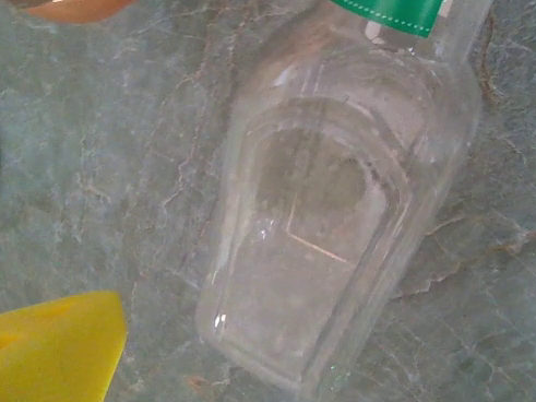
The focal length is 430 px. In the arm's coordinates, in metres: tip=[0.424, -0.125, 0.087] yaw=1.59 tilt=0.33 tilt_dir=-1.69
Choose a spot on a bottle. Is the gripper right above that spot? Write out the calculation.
Bottle: at (357, 113)
Where the gripper would land: (354, 252)
Gap right in the picture: about 0.001 m
Gap up in the picture: about 0.037 m
Picture right, in the arm's axes = (cos(yaw), sin(yaw)) = (cos(1.59), sin(1.59)) = (-0.019, 1.000)
Picture up, in the arm's axes = (-sin(yaw), cos(yaw)) = (-1.000, -0.019)
Move = gap right * picture right + gap up * picture up = 0.001 * (-0.019, 1.000) + 0.037 * (-1.000, -0.019) = (-0.037, 0.000) m
New position = tip + move = (0.424, -0.125) + (-0.037, 0.000) = (0.387, -0.125) m
Distance to move = sqrt((-0.037)^2 + 0.000^2) = 0.037 m
Lined up (within 0.02 m)? 0.037 >= 0.02, so no
